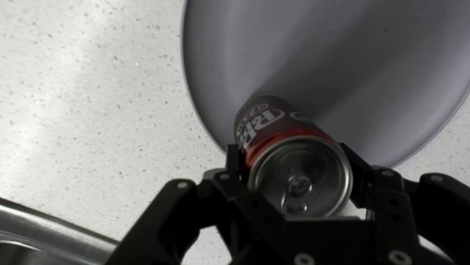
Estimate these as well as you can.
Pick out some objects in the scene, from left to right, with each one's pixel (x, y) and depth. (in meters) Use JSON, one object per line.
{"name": "stainless steel sink", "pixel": [28, 236], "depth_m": 0.264}
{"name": "gray plate", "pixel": [382, 78], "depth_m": 0.246}

